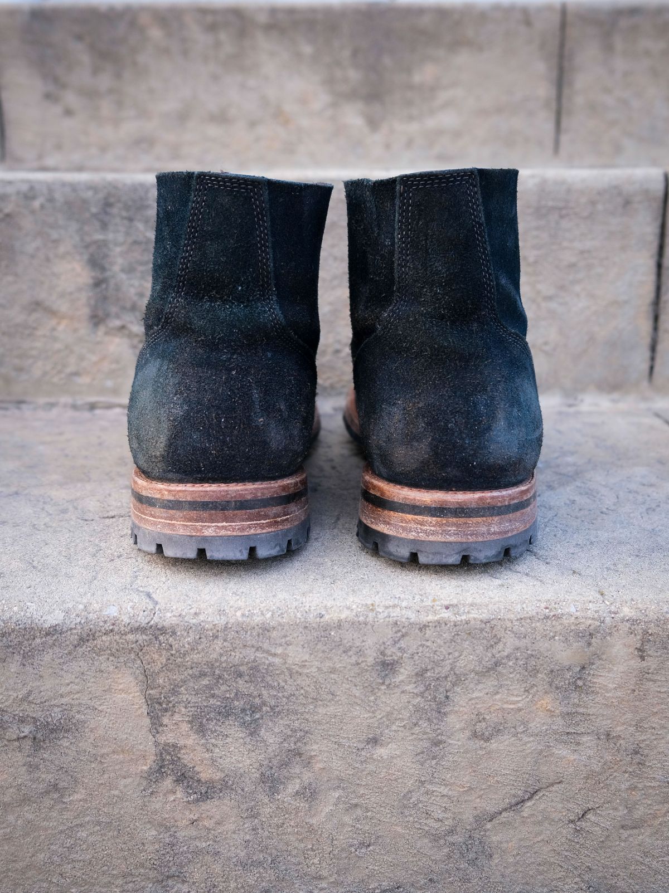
From where the picture was taken, the rubber outsole at (222, 544) is about 0.433 m away.
The black suede boot at (441, 367) appears at a camera distance of 0.440 m.
In camera coordinates, the pair of boots has a depth of 0.451 m.
The distance between the lens and the boot heel counter at (221, 414) is 0.434 m.
The camera sees the surface at (168, 469) at a depth of 0.435 m.
